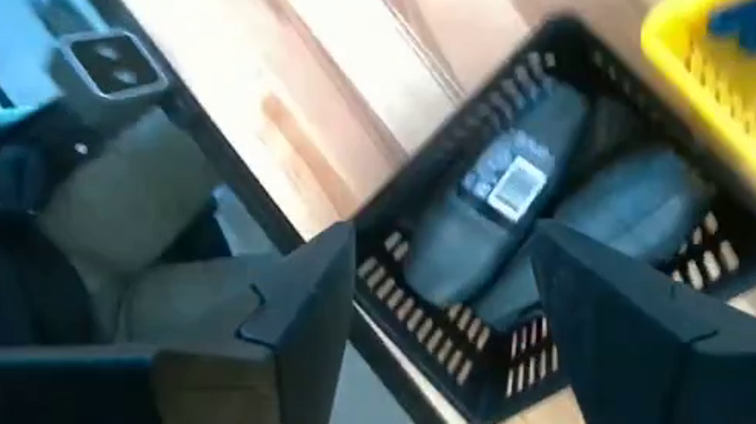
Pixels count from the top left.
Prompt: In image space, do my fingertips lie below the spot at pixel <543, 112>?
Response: Yes.

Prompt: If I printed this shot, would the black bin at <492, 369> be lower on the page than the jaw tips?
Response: Yes.

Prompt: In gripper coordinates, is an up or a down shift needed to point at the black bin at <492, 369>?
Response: Shift down.

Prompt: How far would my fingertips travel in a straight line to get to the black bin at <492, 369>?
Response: About 159 mm from the black bin at <492, 369>.

